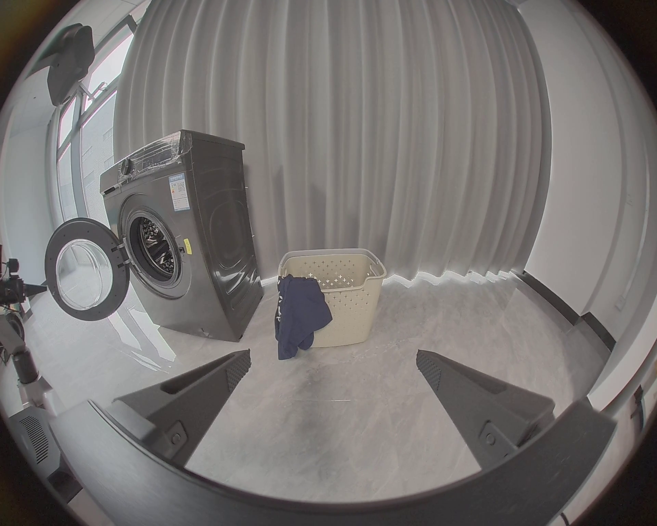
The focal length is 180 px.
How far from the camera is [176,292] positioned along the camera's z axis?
0.593 meters

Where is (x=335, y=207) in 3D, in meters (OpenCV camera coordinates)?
(0.033, -0.305, 0.969)

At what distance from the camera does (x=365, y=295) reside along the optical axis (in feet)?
2.016

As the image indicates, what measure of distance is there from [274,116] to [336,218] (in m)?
0.664

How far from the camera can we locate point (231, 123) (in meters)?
0.747

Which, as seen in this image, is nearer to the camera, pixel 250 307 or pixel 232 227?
pixel 232 227

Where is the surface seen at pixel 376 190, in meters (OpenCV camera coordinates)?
(0.262, -0.401, 0.936)

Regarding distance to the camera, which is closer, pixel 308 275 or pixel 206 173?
pixel 206 173

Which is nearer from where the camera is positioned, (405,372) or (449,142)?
(405,372)

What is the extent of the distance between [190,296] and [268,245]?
0.594 meters

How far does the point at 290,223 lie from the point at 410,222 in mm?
729

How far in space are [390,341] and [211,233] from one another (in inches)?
33.52

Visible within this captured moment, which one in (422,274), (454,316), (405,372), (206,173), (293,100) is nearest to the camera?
(206,173)

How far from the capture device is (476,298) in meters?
0.987

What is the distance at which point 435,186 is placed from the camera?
2.873 feet

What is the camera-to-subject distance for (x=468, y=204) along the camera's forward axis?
3.134ft

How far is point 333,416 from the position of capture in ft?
1.535

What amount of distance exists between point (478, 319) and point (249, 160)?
5.138 ft

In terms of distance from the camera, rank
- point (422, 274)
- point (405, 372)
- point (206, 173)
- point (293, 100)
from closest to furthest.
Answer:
point (206, 173)
point (405, 372)
point (293, 100)
point (422, 274)

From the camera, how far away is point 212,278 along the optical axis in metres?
0.556

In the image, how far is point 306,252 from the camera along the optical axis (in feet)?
2.549

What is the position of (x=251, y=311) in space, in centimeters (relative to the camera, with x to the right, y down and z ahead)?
(-40.6, 25.7, 86.4)

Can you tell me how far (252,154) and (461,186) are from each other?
123.1cm
